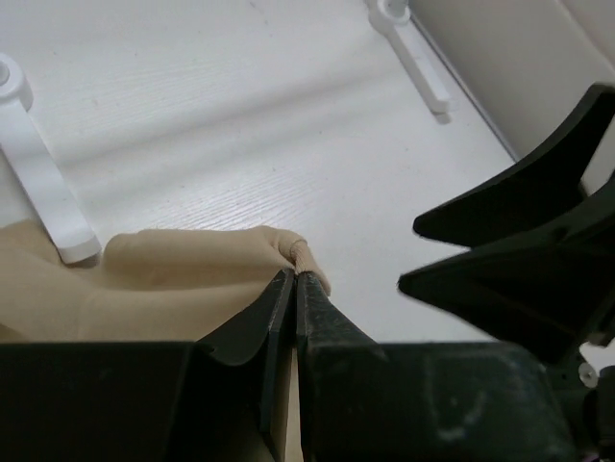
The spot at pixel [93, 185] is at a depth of 14 inches.
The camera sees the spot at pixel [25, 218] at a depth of 12 inches.
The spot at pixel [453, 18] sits 24 inches from the camera.
